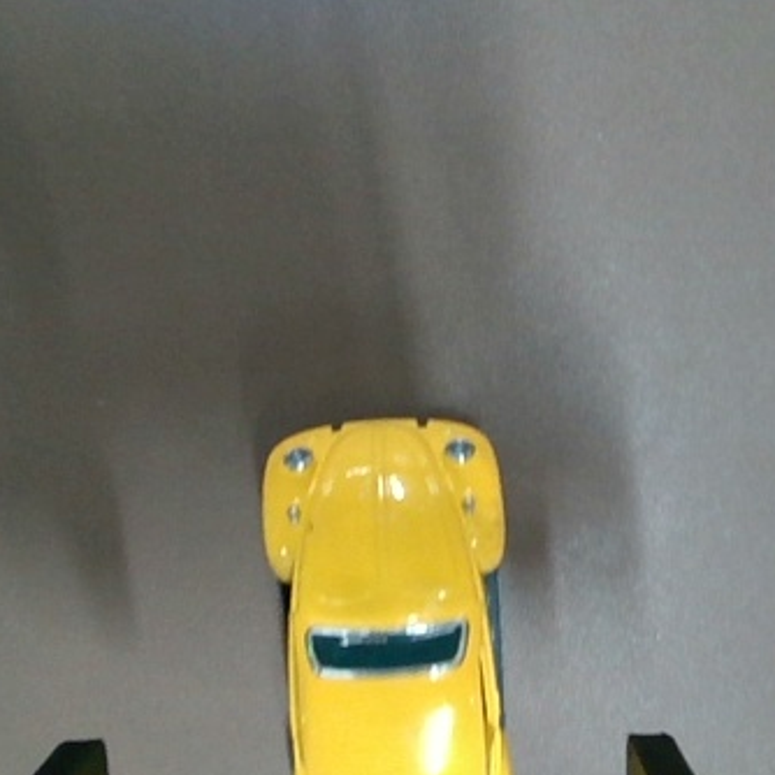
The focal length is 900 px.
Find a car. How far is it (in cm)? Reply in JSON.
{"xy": [386, 518], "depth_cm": 15.3}
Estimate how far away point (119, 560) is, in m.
0.195
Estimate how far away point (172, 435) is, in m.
0.190
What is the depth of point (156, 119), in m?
0.178
